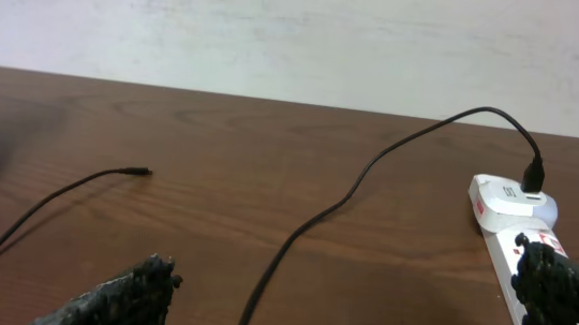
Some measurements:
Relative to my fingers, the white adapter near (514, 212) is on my right.
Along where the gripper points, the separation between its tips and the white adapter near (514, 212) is 0.191 m.
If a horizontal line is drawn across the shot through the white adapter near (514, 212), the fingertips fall below it.
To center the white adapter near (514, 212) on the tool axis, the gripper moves 0.161 m to the right and 0.103 m down.
